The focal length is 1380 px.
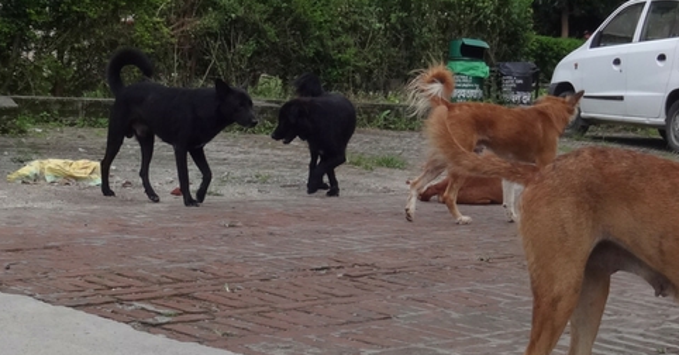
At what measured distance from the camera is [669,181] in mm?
4703

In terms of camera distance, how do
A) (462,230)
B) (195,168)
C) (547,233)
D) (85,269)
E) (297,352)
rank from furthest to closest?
(195,168) → (462,230) → (85,269) → (297,352) → (547,233)

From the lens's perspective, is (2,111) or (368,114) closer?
(2,111)

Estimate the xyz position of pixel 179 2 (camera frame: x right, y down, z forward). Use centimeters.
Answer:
(-219, -241, 1880)

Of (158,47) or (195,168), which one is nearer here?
(195,168)

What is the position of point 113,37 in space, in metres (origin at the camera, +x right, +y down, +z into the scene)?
(-2.83, -1.76, 17.16)

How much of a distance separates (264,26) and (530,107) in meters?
9.31

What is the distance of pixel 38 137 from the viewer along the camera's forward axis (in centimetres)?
1470

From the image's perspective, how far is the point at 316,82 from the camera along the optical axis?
1196 cm

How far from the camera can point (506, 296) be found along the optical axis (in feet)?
23.7

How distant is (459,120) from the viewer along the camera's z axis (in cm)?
1007

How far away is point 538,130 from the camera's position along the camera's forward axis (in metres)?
10.4

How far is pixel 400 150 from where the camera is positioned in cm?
1631

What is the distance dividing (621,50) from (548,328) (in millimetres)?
13799

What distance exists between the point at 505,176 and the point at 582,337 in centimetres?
62

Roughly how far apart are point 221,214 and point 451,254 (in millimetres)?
1927

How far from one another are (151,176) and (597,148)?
25.7 ft

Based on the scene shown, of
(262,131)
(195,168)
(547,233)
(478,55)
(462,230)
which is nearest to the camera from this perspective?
(547,233)

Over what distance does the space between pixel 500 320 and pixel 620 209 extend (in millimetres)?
1992

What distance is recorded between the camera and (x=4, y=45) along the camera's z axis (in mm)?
16323

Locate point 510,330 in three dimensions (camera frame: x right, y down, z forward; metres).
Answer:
(0.78, 0.70, 6.32)

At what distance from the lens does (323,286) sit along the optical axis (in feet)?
23.2
